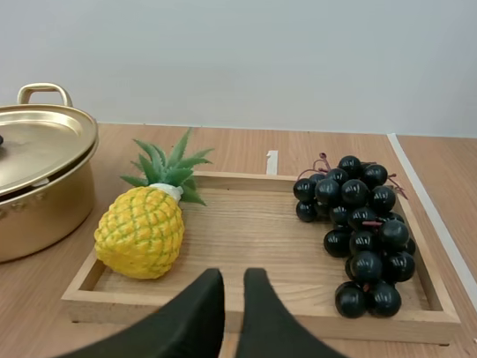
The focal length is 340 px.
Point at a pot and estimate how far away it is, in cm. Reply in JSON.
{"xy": [43, 144], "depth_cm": 28.9}
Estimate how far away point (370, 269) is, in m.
0.22
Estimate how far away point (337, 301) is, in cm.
21.5
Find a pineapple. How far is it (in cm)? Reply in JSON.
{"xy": [139, 234], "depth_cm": 22.4}
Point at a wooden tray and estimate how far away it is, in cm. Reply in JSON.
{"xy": [249, 226], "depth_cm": 30.8}
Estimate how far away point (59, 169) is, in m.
0.26
